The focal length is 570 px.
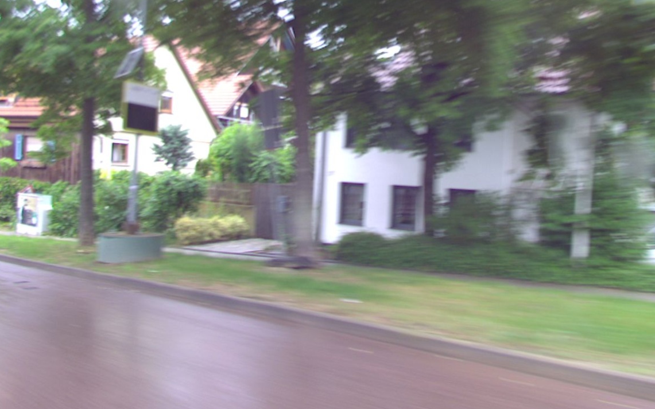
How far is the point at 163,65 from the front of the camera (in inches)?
696

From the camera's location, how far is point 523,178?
14.1 meters

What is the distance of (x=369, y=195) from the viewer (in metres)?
18.9

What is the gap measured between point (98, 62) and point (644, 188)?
454 inches

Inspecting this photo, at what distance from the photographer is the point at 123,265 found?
10434mm

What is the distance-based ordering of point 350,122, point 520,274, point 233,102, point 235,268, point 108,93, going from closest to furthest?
point 235,268
point 520,274
point 108,93
point 350,122
point 233,102

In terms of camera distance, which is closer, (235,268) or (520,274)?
(235,268)

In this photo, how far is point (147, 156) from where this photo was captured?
2866 cm

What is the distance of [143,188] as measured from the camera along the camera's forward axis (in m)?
21.1

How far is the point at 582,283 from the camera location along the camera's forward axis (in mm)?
10279

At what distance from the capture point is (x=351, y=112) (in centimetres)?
1584

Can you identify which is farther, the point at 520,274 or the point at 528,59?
the point at 520,274

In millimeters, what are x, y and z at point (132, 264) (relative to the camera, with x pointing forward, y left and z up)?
(10256, 3376, -1016)

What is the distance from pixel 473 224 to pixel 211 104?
27.3 meters

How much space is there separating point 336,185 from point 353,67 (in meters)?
6.99

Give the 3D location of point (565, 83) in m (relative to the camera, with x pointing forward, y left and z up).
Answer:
(15.81, -6.78, 3.35)

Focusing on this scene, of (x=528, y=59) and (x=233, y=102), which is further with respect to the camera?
(x=233, y=102)

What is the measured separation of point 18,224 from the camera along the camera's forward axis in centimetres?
2424

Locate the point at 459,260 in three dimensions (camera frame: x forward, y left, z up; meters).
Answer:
(12.13, -2.83, -1.15)

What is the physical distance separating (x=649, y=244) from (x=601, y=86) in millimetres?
4895

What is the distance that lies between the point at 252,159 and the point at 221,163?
2.87 m

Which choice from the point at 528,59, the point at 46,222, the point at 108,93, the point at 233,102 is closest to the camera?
the point at 528,59

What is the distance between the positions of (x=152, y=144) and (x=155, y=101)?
581 inches
